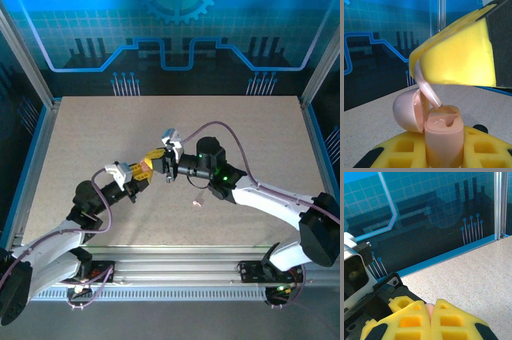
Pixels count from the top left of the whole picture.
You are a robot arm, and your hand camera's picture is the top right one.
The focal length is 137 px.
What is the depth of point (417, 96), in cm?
7.2
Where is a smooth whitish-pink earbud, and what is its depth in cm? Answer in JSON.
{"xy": [427, 89], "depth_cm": 7.8}
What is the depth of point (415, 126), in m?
0.063
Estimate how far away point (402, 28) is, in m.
0.669
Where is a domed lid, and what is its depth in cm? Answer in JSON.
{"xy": [406, 110], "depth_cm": 6.3}
